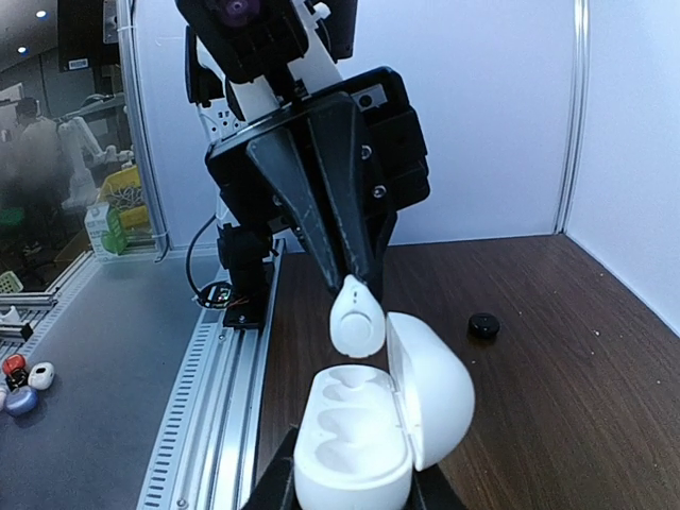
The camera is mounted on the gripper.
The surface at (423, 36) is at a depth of 63.6 cm.
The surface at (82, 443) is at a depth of 33.3 cm.
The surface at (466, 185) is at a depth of 79.7 cm.
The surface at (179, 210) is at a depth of 76.8 cm.
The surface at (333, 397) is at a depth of 8.5 cm.
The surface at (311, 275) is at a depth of 69.4 cm.
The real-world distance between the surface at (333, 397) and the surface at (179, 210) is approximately 79.2 cm.
